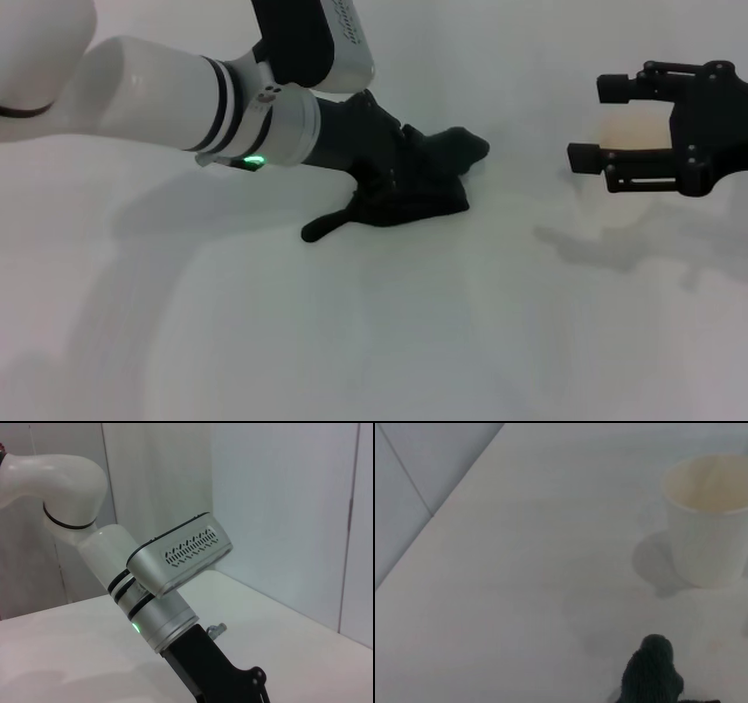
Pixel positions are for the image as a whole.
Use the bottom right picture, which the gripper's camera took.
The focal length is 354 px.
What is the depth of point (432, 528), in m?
0.423
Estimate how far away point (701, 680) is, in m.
0.230
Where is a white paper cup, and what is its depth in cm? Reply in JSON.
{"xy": [710, 522], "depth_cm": 22.7}
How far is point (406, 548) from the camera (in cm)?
40.7
